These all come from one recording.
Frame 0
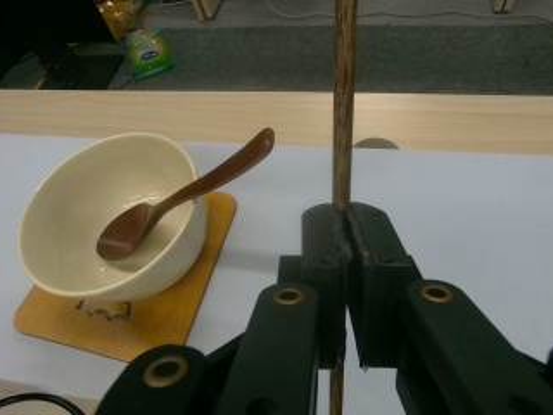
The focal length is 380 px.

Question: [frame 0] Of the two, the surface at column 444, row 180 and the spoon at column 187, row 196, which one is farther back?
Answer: the surface at column 444, row 180

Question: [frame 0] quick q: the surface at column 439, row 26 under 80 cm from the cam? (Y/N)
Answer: N

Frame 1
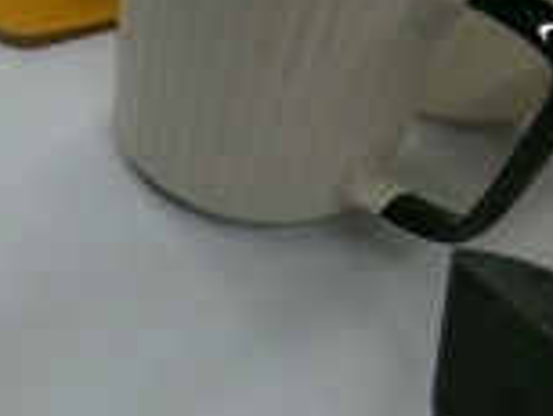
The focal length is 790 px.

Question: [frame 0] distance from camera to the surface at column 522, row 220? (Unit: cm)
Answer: approx. 25.6 cm

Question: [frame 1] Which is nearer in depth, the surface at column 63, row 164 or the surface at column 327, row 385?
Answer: the surface at column 327, row 385

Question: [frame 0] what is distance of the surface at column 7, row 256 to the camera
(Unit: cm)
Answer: approx. 33.6 cm

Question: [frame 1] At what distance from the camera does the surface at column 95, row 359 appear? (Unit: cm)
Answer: approx. 18.2 cm

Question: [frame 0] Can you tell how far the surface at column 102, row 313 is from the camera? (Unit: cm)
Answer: approx. 28.4 cm

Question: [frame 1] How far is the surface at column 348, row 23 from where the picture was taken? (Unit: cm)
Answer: approx. 17.7 cm

